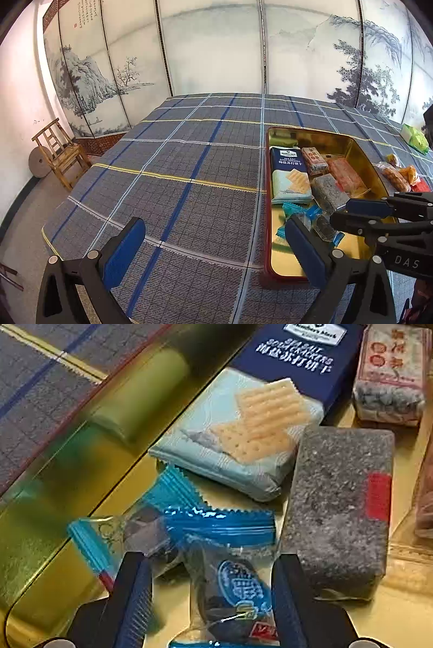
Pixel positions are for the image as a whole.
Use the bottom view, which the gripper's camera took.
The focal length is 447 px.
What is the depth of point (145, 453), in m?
0.213
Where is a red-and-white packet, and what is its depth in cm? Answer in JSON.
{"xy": [393, 372], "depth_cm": 17.9}
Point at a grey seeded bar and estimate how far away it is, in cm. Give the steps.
Pixel: (341, 510)
Edges: (286, 509), (390, 517)
Span in the image = sqrt((390 - 286)**2 + (517 - 509)**2) = 104 px
Physical span ~ 3.5 cm
Depth = focal length * physical span / span in the image = 447 * 3.5 / 104 = 15.0 cm
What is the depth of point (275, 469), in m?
0.174
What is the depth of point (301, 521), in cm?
14.4
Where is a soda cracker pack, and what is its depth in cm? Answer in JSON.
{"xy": [265, 408], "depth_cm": 19.2}
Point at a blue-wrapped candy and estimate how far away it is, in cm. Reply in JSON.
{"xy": [232, 600], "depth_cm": 13.4}
